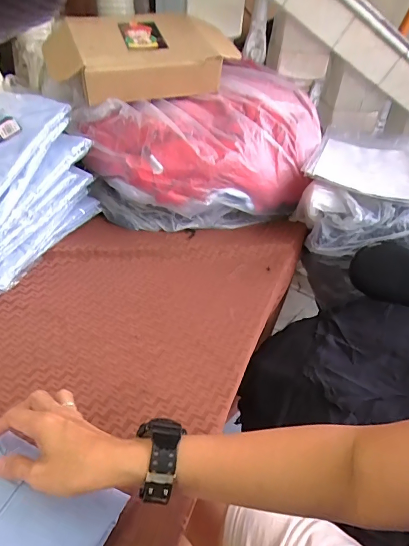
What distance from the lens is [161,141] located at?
0.695 metres

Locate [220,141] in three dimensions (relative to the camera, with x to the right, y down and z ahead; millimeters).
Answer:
(30, -246, 716)

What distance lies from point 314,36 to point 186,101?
1.390 ft

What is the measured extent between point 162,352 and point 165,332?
0.132 ft

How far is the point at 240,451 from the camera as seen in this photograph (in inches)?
13.18

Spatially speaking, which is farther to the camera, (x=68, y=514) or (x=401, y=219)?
(x=401, y=219)

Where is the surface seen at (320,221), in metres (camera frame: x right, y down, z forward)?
(0.234, -0.104, 0.776)

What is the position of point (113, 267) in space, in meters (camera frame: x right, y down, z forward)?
(-0.176, -0.010, 0.743)

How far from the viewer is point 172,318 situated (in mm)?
643

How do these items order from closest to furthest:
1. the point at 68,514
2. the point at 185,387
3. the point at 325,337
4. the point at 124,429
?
the point at 68,514
the point at 124,429
the point at 185,387
the point at 325,337

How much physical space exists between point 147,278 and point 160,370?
21.0 centimetres

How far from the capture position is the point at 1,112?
66.2 cm

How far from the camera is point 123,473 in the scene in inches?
12.86

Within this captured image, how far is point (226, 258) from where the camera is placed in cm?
77.7

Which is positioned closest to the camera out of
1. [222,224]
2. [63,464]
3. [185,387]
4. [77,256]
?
[63,464]

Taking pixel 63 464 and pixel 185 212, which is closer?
pixel 63 464

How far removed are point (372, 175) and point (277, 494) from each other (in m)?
0.682

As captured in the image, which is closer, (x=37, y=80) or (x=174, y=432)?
(x=174, y=432)

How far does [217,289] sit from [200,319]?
87 millimetres

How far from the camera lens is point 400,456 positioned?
1.026 ft

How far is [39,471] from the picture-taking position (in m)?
0.335

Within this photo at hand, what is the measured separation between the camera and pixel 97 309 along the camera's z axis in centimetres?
64.4

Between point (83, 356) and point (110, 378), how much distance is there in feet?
0.191
